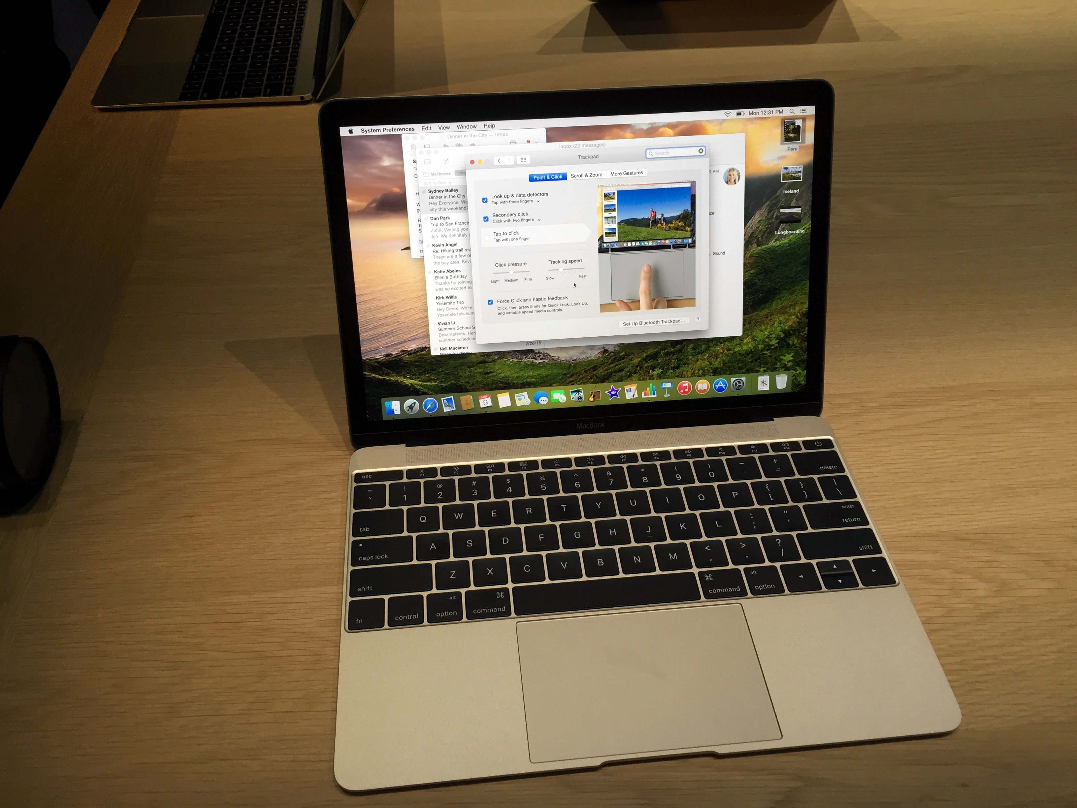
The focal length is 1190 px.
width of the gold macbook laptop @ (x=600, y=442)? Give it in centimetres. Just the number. 25.9
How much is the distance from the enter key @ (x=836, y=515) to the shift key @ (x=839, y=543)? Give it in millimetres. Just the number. 18
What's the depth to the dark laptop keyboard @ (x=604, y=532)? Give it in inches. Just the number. 24.5
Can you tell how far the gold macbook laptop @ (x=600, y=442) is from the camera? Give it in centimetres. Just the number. 67.1
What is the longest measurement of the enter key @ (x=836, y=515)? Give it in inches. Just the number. 1.3
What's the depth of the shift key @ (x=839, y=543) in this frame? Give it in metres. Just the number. 0.617
